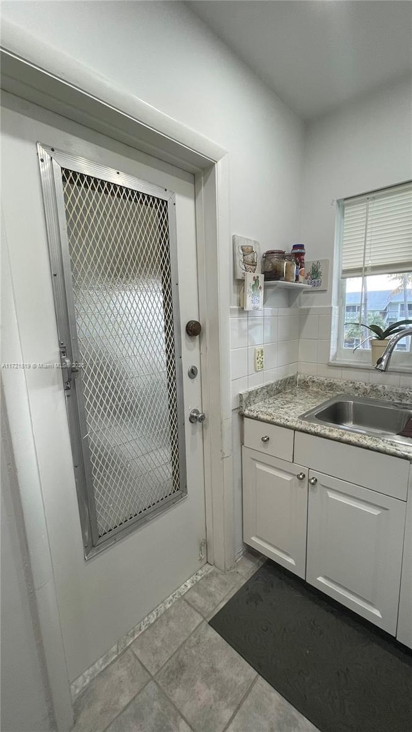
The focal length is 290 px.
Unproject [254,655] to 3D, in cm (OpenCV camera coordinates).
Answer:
(20, 117, 116)

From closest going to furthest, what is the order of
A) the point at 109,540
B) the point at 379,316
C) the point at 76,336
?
the point at 76,336, the point at 109,540, the point at 379,316

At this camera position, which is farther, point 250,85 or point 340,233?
point 340,233

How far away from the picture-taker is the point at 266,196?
4.89 ft

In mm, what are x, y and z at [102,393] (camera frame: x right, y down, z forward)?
(-375, 99, 1035)

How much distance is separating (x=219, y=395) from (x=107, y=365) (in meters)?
0.54

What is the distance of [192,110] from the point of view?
110 centimetres

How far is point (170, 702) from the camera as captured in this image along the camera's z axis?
102cm

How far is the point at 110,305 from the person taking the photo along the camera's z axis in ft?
3.36

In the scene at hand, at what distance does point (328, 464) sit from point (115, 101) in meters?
1.49

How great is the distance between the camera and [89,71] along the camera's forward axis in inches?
31.2

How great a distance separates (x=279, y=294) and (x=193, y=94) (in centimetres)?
98

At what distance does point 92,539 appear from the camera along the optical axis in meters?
1.06

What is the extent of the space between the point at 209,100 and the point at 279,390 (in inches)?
56.0

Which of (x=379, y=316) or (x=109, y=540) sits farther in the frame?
(x=379, y=316)

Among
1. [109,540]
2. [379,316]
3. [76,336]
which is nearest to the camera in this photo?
[76,336]

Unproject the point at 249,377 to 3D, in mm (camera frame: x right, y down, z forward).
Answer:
(230, 60, 1509)

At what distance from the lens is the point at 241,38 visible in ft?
3.80

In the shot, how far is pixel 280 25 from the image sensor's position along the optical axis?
110 centimetres

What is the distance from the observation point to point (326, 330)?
5.79 ft

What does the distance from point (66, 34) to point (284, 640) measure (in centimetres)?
223

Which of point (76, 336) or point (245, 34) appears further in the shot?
point (245, 34)

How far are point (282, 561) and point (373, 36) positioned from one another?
7.74ft
